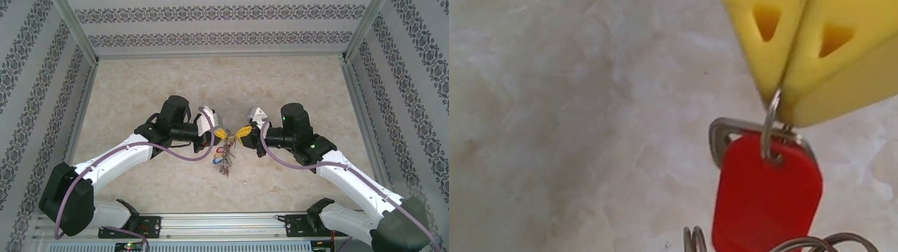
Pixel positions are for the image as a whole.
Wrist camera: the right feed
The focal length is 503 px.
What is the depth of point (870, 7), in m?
0.080
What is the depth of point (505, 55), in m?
0.395
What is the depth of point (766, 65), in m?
0.087
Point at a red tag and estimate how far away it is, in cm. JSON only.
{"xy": [765, 198], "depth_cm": 10.9}
